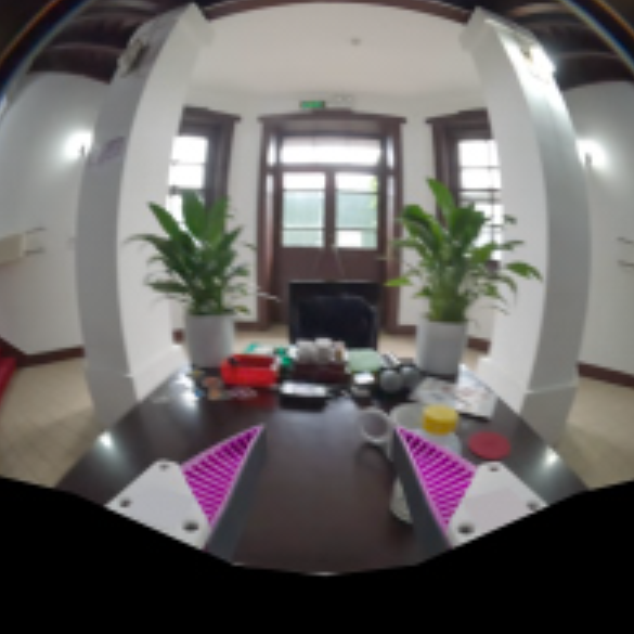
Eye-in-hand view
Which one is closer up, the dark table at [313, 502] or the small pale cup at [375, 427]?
The nearer one is the dark table.
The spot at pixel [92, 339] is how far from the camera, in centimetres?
Maybe 122.2 centimetres.
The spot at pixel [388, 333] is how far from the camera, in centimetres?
Depth: 361.1 centimetres.
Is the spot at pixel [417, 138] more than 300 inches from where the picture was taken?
no
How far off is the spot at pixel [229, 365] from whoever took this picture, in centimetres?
The camera is 67.9 centimetres from the spot at pixel [229, 365].
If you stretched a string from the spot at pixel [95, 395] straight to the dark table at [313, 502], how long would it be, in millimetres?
Around 1689 millimetres.
